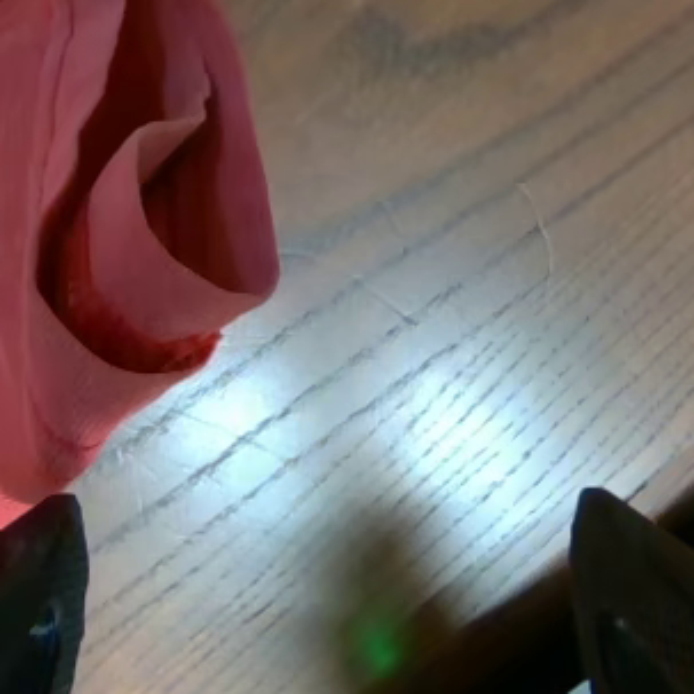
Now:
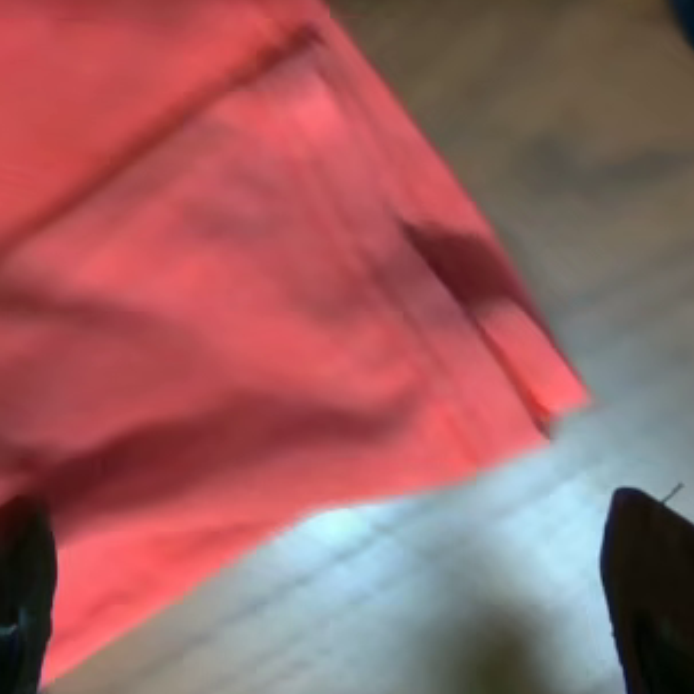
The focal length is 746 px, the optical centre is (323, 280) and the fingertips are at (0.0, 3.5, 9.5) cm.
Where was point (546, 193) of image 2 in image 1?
[376, 72]
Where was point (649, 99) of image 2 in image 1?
out of view
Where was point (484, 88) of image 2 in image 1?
out of view
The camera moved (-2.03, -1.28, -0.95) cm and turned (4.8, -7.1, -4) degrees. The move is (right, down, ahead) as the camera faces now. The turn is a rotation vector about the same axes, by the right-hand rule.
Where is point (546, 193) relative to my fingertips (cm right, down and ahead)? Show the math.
Same point in image 1: (376, 72)
Lens distortion: small
Without the rotation = (376, 72) rotated by (-4.8, 7.1, 4) degrees = (481, 142)
Parallax in x = 481 − 546 = -65 px
Pixels from centre = 481 − 323 = 158 px
Depth = (focal length × move right − pixels from centre × move ahead) ÷ parallax = (746 × (-2.03) − 158 × (-0.95)) ÷ (-65) = (-1514.38 − (-150.1)) ÷ (-65) = -1364.28 ÷ (-65) = 21.0 cm
Right of the camera = (x − centre x) × depth ÷ focal length = (546 − 323) × 21.0 ÷ 746 = 6.3 cm
Down from the camera = (y − centre y) × depth ÷ focal length = (193 − 280) × 21.0 ÷ 746 = -2.4 cm
From the fingertips = (right, down, depth) − fingertips = (6.3, -2.4, 21.0) − (0.0, 3.5, 9.5) = (6.3, -5.9, 11.5) cm
Between the fingers? no
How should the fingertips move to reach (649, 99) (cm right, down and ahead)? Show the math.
Same point in image 1: out of view, so can't triangulate
Depth by eye ≈ 20.3 cm
Right of the camera = (x − centre x) × depth ÷ focal length = (649 − 323) × 20.3 ÷ 746 = 8.9 cm
Down from the camera = (y − centre y) × depth ÷ focal length = (99 − 280) × 20.3 ÷ 746 = -4.9 cm
From the fingertips = (right, down, depth) − fingertips = (8.9, -4.9, 20.3) − (0.0, 3.5, 9.5) = (8.9, -8.4, 10.8) cm
Between the fingers? no
